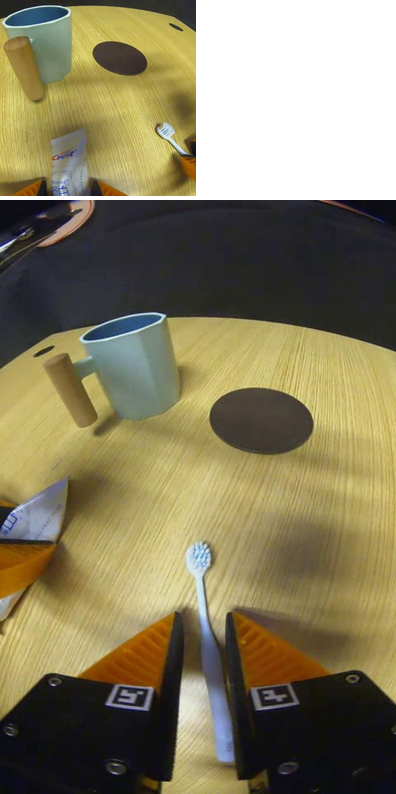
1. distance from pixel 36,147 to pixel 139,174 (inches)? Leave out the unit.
5.3
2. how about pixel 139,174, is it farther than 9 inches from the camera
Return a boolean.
False
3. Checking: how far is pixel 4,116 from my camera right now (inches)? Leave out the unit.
6.8
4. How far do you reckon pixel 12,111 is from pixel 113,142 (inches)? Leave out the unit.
5.7
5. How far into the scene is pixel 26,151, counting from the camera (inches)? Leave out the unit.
6.0
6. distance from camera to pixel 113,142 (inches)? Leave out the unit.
7.0
